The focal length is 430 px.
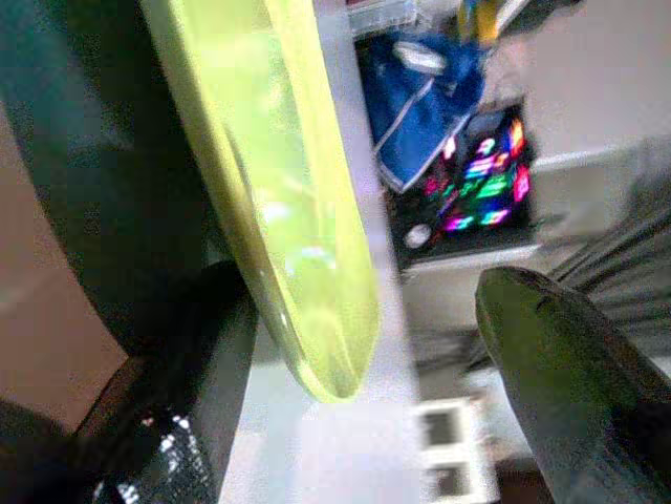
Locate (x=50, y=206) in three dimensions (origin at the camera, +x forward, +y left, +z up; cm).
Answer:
(6.4, 4.4, 0.6)

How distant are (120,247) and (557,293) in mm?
80

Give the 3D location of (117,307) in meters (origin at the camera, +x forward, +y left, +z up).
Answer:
(0.072, 0.037, -0.010)

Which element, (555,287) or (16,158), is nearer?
(16,158)

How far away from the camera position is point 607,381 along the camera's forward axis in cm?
6.2

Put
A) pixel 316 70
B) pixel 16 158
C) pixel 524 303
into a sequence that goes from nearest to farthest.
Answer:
pixel 16 158, pixel 524 303, pixel 316 70

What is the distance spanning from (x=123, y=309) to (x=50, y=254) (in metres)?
0.015

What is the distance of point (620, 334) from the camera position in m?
0.069

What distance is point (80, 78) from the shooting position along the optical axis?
7.1 cm

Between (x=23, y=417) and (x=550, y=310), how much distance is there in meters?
0.083

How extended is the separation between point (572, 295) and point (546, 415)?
2.2 cm

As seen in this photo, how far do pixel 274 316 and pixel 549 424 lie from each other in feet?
0.173

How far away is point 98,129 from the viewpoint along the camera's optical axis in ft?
0.242

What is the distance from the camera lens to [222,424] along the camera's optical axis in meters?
0.068

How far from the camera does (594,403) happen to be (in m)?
0.062

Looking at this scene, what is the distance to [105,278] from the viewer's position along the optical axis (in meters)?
0.072

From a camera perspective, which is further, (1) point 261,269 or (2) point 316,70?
(2) point 316,70

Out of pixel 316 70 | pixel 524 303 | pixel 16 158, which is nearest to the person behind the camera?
pixel 16 158

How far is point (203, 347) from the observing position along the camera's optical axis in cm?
6.7

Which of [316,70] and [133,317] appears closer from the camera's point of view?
[133,317]

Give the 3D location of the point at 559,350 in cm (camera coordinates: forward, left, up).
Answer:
(7.1, -3.8, -1.7)

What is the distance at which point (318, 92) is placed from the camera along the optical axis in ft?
0.785
